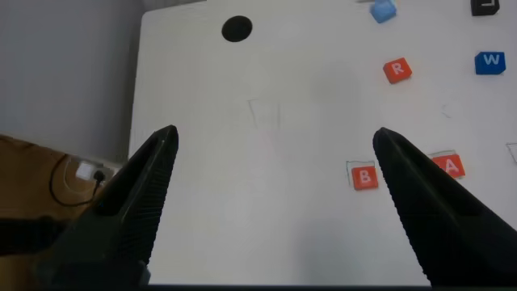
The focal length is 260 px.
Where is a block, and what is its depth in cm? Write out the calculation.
Position in the image: (490, 61)
Endpoints: (490, 52), (490, 74)
Apparent size = 74 − 52 = 22 px
True size ≈ 3.3 cm
Distance = focal length × true size / apparent size = 260 × 3.3 / 22 = 39.0 cm
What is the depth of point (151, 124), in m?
0.46
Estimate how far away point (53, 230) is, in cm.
124.8
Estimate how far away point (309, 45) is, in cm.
45.4
